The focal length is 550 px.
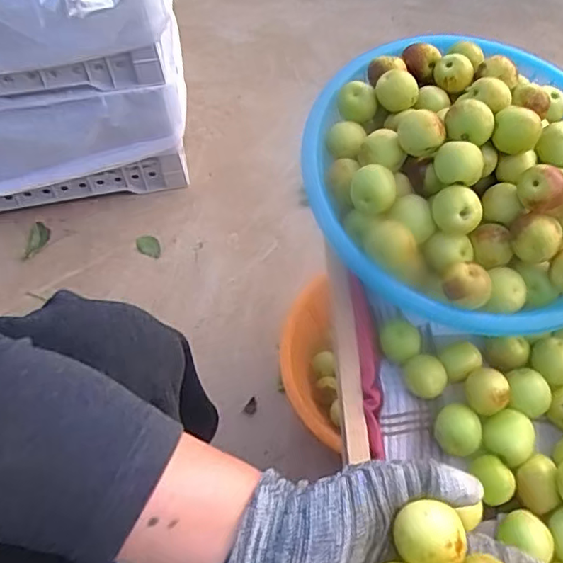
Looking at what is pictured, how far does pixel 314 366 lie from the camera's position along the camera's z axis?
2.489 feet

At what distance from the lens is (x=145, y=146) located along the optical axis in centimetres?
80.1

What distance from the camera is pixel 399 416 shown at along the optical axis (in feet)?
1.384

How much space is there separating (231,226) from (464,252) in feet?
1.796

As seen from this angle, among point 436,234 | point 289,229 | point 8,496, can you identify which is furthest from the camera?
point 289,229

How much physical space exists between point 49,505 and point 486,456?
0.270 m

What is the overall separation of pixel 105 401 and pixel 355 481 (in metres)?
0.139

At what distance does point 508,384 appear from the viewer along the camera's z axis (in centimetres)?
39.4

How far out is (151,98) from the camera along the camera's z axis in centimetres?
73.7

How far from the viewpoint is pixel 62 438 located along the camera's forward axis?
0.299 meters

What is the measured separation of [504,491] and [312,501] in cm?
15.6

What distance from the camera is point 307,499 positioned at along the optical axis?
0.310 m

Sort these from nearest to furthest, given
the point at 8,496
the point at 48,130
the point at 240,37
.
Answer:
the point at 8,496
the point at 48,130
the point at 240,37

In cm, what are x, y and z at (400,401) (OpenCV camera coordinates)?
(9.1, 8.7, 42.8)

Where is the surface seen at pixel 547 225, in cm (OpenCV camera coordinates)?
(18.1, -3.8, 35.6)

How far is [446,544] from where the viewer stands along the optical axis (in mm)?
290

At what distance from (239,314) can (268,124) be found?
366 mm

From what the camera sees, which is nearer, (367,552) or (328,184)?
(367,552)

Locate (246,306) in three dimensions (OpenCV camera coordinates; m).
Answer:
(-0.047, 0.031, 0.822)

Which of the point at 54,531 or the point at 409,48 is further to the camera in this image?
the point at 409,48

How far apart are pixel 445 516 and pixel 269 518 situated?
0.090 m

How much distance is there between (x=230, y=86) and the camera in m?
1.009

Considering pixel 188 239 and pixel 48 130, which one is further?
pixel 188 239
